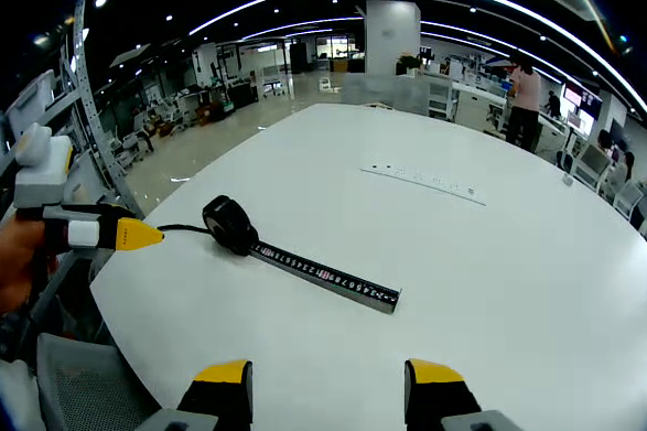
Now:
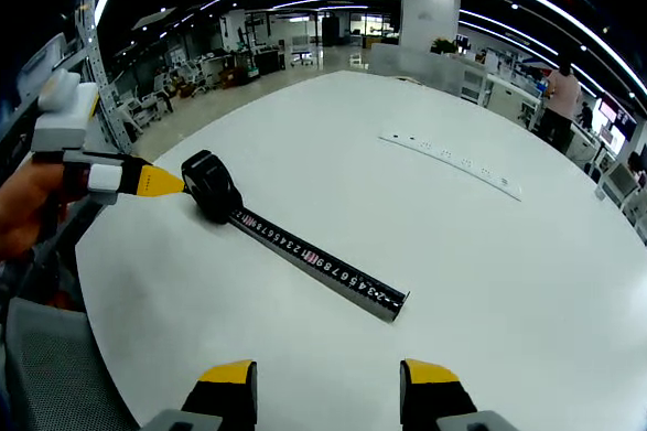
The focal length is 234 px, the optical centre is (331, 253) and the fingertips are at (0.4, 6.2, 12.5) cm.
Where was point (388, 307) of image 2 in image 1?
[387, 302]
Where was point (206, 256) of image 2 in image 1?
[230, 285]
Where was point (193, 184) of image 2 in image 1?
[216, 225]
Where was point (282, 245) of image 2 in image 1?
[299, 268]
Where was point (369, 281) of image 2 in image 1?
[371, 286]
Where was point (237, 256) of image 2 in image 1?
[259, 282]
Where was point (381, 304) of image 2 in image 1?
[382, 301]
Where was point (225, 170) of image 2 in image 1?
[243, 212]
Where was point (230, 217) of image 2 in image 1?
[250, 250]
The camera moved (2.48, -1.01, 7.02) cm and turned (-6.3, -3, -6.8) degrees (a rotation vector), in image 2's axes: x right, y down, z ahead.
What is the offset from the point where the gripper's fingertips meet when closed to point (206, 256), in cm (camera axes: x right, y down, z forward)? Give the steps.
Match in image 1: (230, 285)
Lens distortion: too large to triangulate
Depth by eye ≈ 25.4 cm
Right of the camera ≈ -15.1 cm
Down from the camera ≈ 0.4 cm
From the fingertips = (right, down, depth) - fingertips = (-15.1, 0.4, 25.4) - (0.4, 6.2, 12.5) = (-15.5, -5.8, 12.9) cm
Between the fingers? no
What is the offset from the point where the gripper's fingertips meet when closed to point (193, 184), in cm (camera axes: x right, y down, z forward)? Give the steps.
Match in image 1: (216, 225)
Lens distortion: too large to triangulate
Depth by eye ≈ 24.9 cm
Right of the camera ≈ -17.5 cm
Down from the camera ≈ -8.7 cm
From the fingertips = (right, down, depth) - fingertips = (-17.5, -8.7, 24.9) - (0.4, 6.2, 12.5) = (-17.9, -14.9, 12.4) cm
Between the fingers? no
